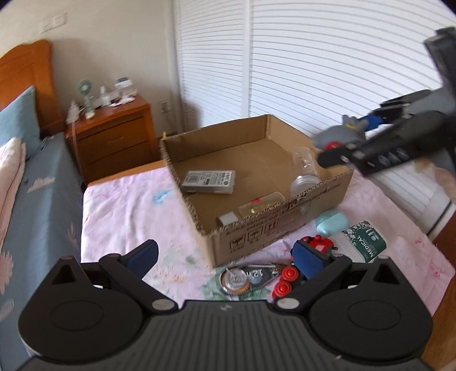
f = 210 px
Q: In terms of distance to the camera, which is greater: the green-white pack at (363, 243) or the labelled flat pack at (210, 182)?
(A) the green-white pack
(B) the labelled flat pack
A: B
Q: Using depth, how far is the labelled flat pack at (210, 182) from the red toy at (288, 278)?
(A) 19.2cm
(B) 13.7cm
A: A
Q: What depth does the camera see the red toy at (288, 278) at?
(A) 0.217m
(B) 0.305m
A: A
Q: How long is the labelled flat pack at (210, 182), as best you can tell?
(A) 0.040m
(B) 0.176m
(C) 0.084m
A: C
